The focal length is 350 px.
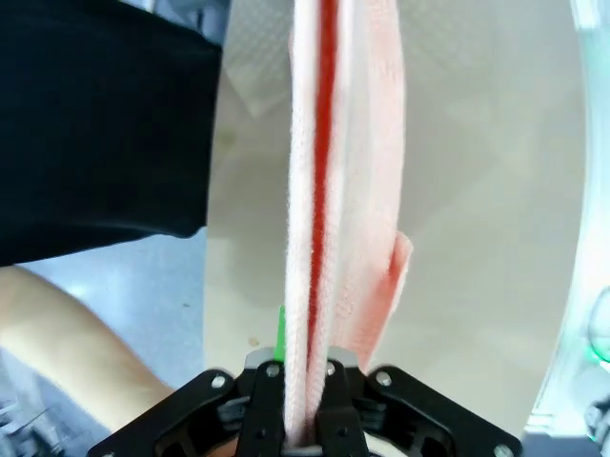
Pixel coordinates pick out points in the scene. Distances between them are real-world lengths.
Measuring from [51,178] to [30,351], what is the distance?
19.5cm

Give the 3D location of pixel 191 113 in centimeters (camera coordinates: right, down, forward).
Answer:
(-18.1, -19.2, 51.0)

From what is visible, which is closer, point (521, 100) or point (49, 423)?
point (521, 100)

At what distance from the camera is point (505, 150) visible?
419 millimetres

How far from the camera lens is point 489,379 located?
1.479 ft

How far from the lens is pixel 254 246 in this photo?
0.551 m

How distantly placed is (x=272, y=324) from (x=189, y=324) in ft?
4.278

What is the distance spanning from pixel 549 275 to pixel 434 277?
18.0cm

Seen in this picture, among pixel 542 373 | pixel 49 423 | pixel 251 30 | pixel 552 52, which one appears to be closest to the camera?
pixel 552 52

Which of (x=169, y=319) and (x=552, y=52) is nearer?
(x=552, y=52)

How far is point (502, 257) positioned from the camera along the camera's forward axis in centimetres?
43.4

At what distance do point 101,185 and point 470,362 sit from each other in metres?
0.580

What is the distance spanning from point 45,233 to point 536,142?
0.664 m

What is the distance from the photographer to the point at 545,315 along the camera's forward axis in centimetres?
41.7

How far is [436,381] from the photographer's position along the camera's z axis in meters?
0.477

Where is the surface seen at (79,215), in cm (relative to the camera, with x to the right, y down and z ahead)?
(-28.9, -2.4, 37.9)

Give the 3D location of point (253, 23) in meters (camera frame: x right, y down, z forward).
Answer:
(-0.089, -0.366, 0.519)

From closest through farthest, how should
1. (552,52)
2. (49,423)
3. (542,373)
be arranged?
(552,52)
(542,373)
(49,423)

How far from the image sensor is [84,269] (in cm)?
194.3

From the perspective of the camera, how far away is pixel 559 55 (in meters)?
0.370

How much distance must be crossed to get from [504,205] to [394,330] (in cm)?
24.5

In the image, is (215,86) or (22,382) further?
(22,382)

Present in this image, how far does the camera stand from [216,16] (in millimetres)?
1264
